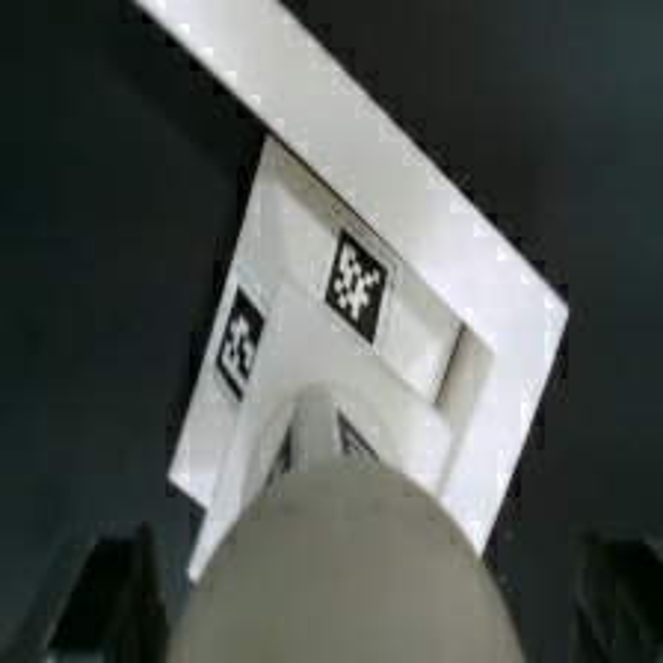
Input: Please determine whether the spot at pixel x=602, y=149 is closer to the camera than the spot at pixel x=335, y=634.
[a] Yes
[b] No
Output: [b] No
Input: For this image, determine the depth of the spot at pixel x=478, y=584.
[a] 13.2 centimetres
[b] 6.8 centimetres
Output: [b] 6.8 centimetres
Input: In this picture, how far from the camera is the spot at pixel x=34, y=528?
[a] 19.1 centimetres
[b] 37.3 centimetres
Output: [a] 19.1 centimetres
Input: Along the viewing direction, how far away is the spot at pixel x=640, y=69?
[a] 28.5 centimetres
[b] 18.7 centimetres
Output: [b] 18.7 centimetres
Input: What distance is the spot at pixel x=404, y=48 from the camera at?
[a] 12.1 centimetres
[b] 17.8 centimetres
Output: [b] 17.8 centimetres
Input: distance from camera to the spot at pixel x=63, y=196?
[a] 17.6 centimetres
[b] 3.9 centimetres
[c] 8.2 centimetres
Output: [a] 17.6 centimetres
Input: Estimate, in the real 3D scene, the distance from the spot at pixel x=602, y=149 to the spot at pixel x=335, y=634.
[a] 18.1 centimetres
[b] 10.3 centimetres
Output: [a] 18.1 centimetres
